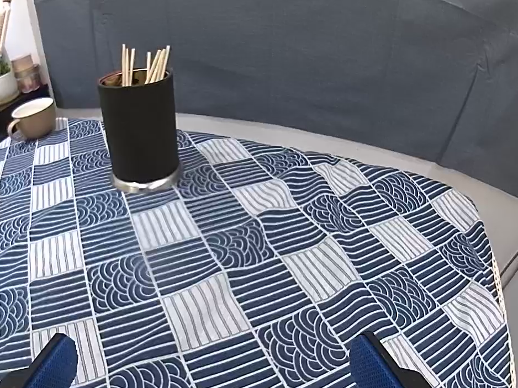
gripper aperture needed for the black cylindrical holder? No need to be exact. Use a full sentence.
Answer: Side to side, the width of the black cylindrical holder is about 0.10 meters.
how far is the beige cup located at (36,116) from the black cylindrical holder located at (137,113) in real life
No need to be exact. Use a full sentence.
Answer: The straight-line distance between the black cylindrical holder located at (137,113) and the beige cup located at (36,116) is 0.36 meters.
